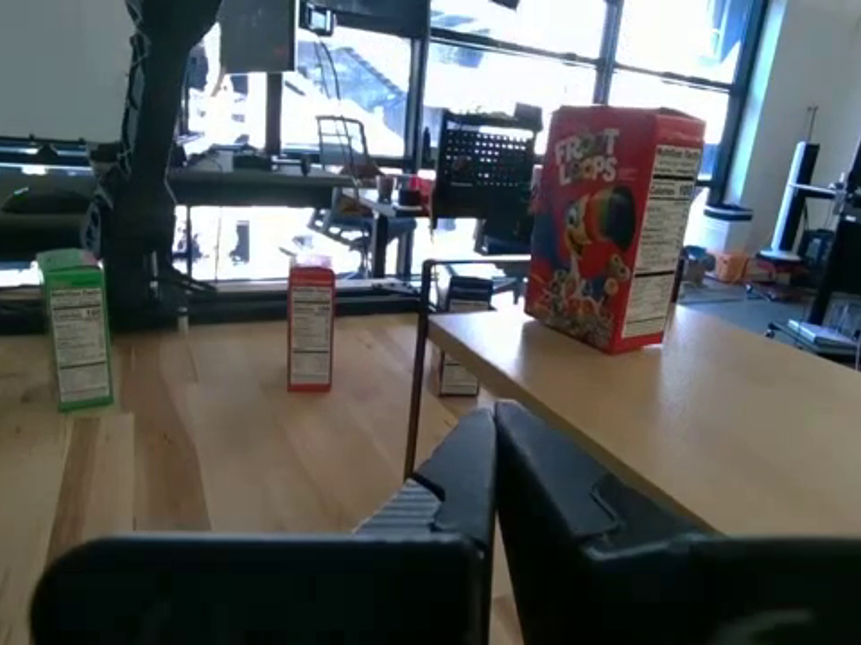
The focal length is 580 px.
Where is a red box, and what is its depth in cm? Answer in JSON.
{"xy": [623, 151], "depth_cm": 29.1}
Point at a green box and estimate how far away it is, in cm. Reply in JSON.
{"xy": [69, 271], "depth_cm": 45.8}
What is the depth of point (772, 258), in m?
4.41
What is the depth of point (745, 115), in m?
4.66
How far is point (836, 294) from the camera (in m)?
3.25
